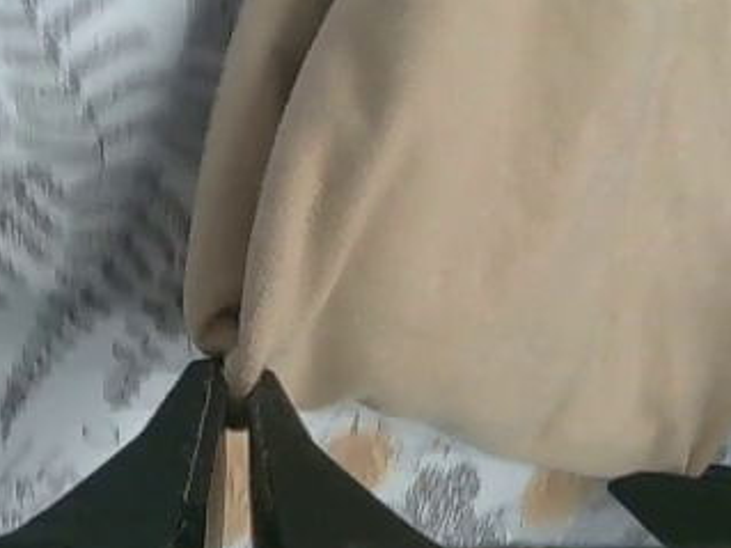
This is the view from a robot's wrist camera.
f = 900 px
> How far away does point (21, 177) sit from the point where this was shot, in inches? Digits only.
5.4
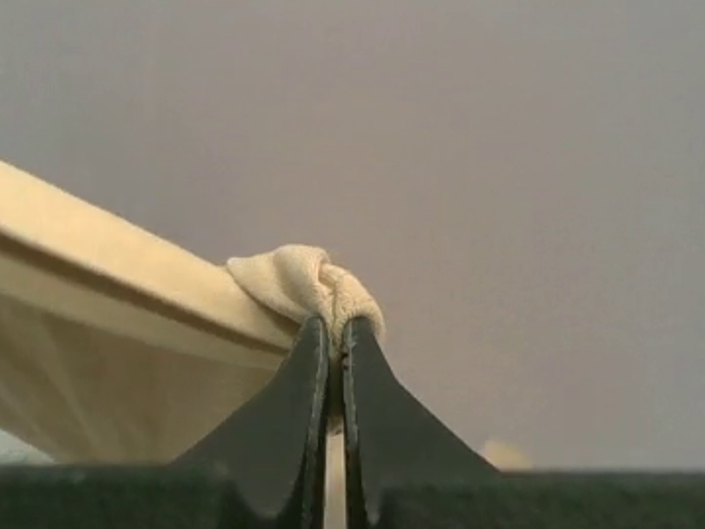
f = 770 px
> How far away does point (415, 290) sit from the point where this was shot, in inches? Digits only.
26.8
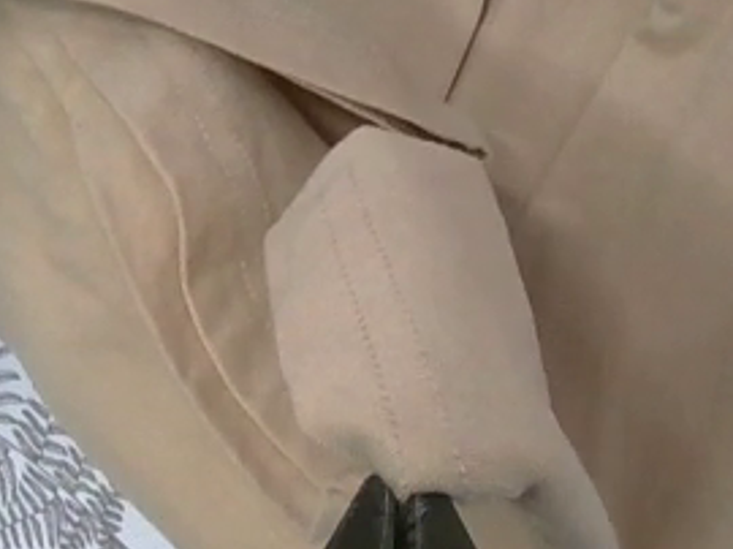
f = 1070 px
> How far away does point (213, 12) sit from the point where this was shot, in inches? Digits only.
9.1
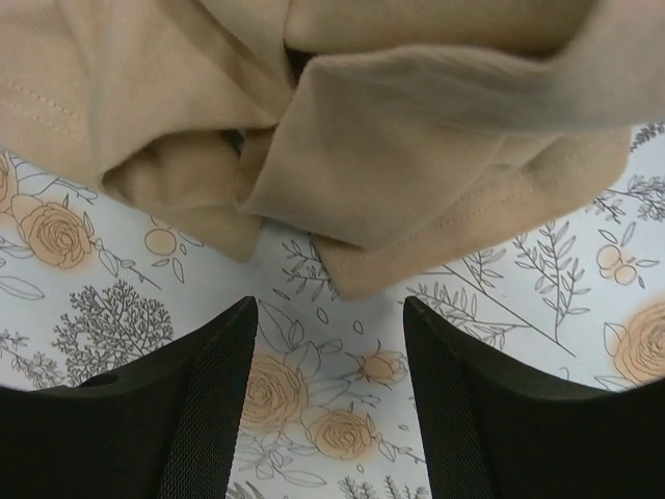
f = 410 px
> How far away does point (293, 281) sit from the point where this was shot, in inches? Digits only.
6.4
